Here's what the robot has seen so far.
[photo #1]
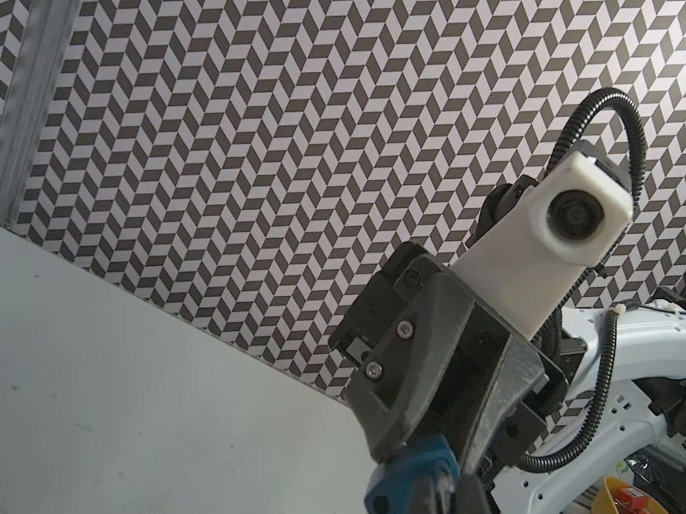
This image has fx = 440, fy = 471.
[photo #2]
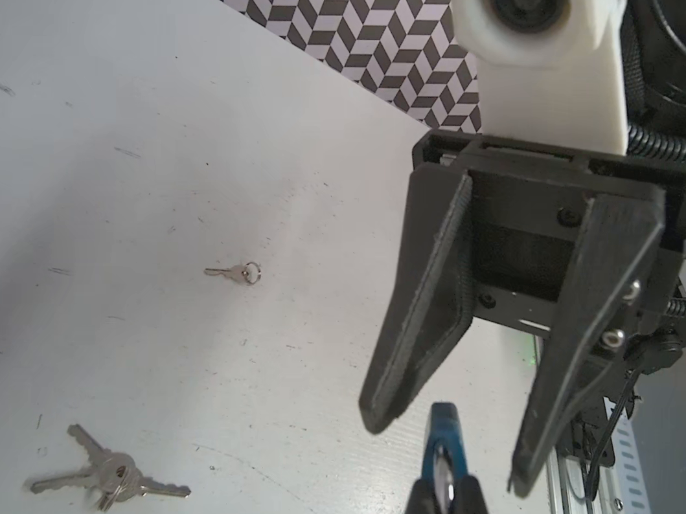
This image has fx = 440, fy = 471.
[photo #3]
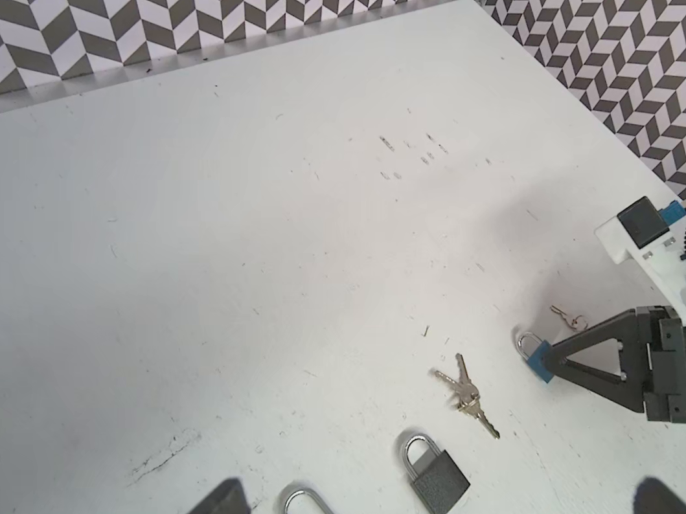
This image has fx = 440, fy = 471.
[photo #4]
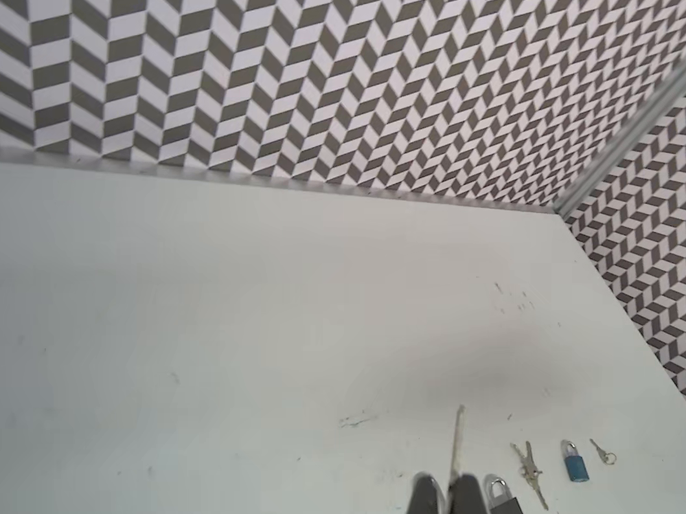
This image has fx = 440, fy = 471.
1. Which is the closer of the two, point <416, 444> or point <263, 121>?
point <416, 444>
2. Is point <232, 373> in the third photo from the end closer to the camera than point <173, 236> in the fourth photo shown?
yes
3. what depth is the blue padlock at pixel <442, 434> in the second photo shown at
10.0 cm
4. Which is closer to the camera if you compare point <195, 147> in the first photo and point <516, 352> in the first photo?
point <516, 352> in the first photo
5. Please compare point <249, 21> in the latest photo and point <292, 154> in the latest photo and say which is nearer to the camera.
point <249, 21> in the latest photo
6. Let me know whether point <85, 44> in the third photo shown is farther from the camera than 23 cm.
yes
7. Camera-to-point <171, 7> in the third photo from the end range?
45.1 cm
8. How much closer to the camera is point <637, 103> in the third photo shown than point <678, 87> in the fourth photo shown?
12.0 cm
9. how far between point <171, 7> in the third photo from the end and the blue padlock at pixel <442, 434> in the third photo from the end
47.0 cm
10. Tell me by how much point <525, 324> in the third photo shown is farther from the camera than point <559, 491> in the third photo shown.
6.6 cm
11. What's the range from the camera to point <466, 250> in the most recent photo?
64.1 cm
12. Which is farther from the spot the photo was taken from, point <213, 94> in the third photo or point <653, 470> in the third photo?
point <213, 94> in the third photo
